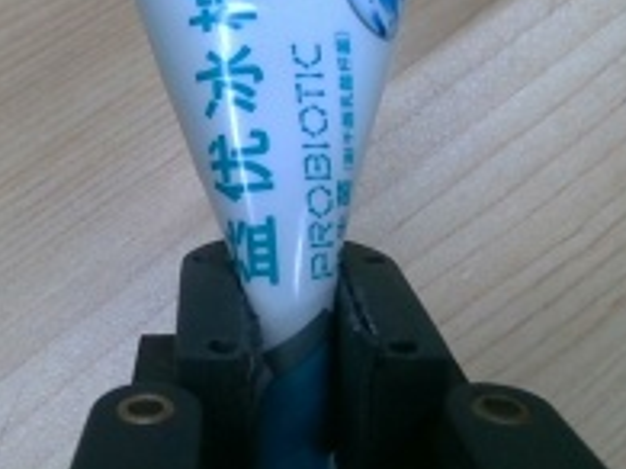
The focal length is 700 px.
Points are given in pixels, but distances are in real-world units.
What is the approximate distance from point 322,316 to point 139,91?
0.11 metres

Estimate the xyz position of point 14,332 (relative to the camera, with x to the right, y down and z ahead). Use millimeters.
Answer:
(-74, 24, 164)

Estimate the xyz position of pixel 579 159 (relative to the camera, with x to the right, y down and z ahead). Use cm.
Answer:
(6.3, -1.8, 17.9)

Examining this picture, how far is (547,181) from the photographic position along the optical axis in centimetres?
17.7

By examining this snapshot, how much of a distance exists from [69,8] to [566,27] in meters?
0.13

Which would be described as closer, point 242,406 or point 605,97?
point 242,406

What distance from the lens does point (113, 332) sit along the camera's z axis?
0.543 feet

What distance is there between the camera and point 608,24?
185 mm

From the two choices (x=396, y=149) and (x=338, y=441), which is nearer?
(x=338, y=441)

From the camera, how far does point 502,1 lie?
18.5 cm

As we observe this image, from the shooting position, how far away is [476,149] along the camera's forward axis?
178 millimetres

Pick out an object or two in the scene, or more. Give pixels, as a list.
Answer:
- toothpaste tube (271, 69)

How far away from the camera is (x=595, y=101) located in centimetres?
18.2

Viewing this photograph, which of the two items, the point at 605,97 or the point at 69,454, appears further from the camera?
the point at 605,97

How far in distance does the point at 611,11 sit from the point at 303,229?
13.6cm

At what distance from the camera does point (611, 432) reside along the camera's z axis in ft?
0.55

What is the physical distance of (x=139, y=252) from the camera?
0.557ft
